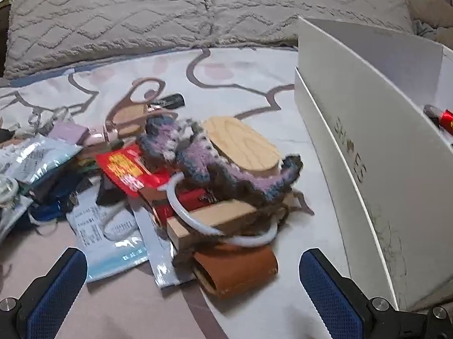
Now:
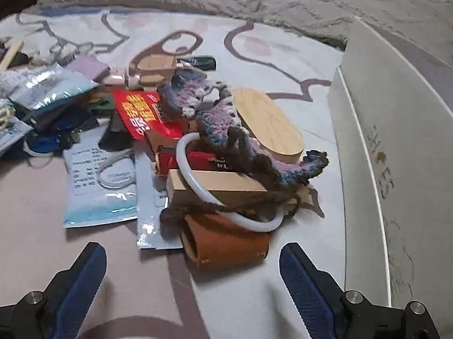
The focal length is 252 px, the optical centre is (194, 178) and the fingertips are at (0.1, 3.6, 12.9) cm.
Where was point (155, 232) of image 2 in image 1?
[170, 271]
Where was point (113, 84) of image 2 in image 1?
[95, 143]
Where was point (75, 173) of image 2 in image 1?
[81, 233]
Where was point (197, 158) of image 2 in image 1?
[188, 199]
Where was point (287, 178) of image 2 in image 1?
[272, 192]
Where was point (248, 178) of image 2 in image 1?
[237, 201]
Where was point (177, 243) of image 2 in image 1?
[191, 276]
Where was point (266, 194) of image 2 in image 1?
[257, 213]
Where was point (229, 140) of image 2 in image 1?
[211, 175]
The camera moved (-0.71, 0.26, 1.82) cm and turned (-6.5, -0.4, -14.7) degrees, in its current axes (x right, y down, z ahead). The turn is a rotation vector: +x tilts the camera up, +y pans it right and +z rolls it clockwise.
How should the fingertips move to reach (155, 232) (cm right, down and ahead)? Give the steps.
Same point in image 1: (170, 271)
Lens distortion: small
Corrected for the turn = (170, 271) rotated by (6.5, 0.4, 14.7) degrees = (154, 231)
Parallax in x = 154 - 155 = -1 px, too small to triangulate
Depth by eye ≈ 13.6 cm
Right of the camera = (x - centre x) × depth / focal length = (155 - 194) × 13.6 / 252 = -2.1 cm
Down from the camera = (y - centre y) × depth / focal length = (232 - 178) × 13.6 / 252 = 2.9 cm
Offset = (right, down, depth) - fingertips = (-2.1, 2.9, 13.6) - (0.1, 3.6, 12.9) = (-2.2, -0.7, 0.7) cm
Between the fingers? maybe
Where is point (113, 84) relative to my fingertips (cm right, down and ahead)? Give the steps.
Same point in image 1: (95, 143)
Lens distortion: too large to triangulate
Depth by eye ≈ 22.7 cm
Right of the camera ≈ -8.0 cm
Down from the camera ≈ -9.3 cm
Offset = (right, down, depth) - fingertips = (-8.0, -9.3, 22.7) - (0.1, 3.6, 12.9) = (-8.1, -12.9, 9.8) cm
Between the fingers? no
